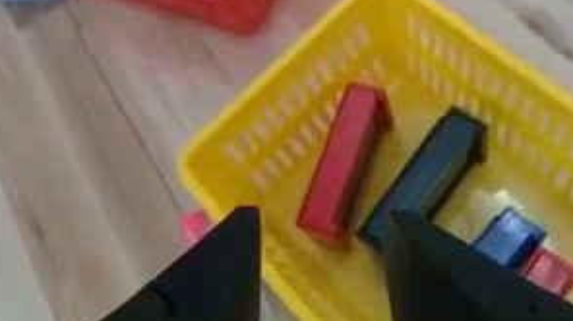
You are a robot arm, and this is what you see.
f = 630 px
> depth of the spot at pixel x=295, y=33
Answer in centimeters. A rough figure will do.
That's 31 cm.
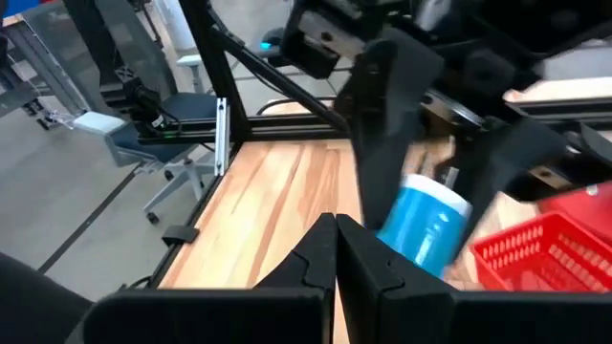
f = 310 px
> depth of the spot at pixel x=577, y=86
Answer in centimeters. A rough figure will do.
That's 58 cm.
